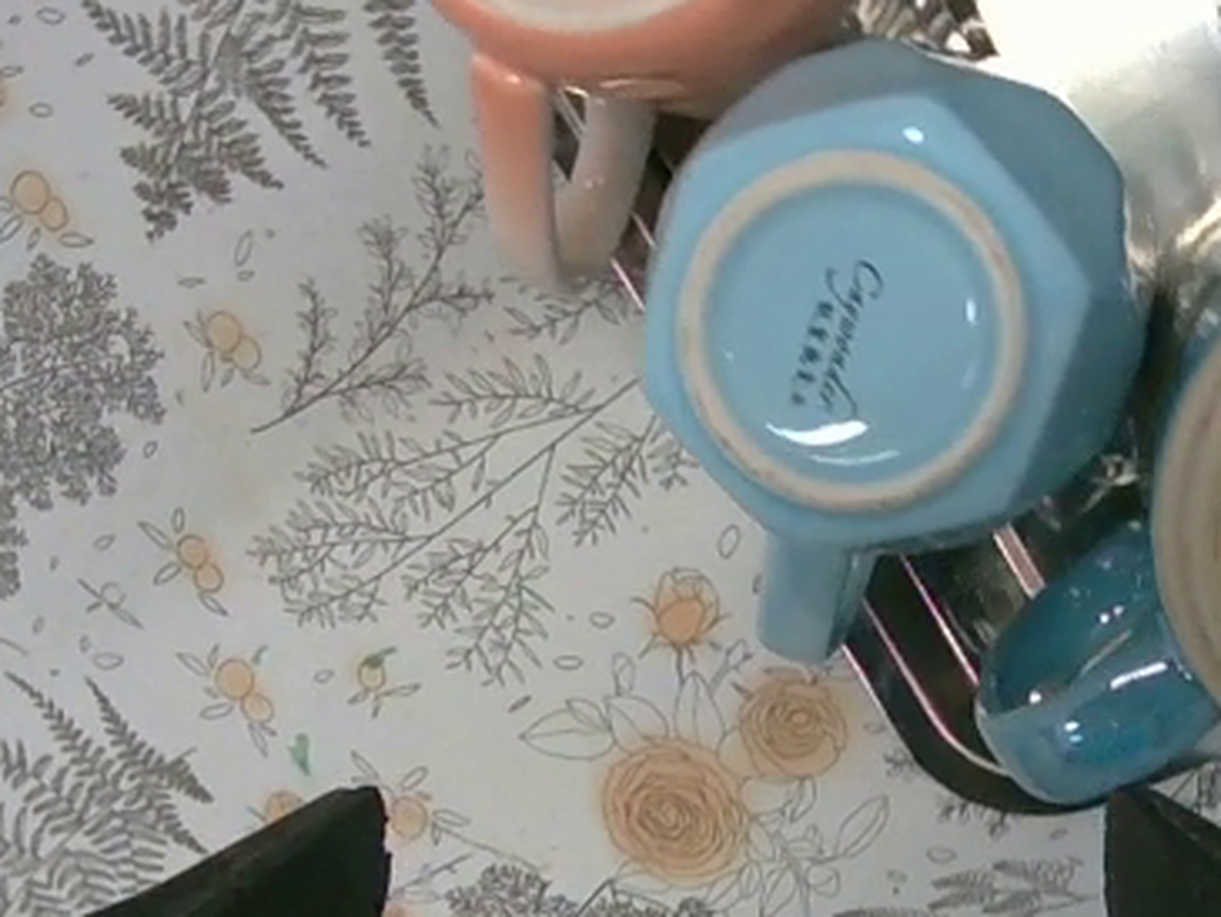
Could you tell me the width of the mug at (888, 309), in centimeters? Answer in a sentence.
The real-world width of the mug at (888, 309) is close to 7.1 cm.
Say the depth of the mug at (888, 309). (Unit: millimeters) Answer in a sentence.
From the viewpoint of this photo, the mug at (888, 309) is 173 mm away.
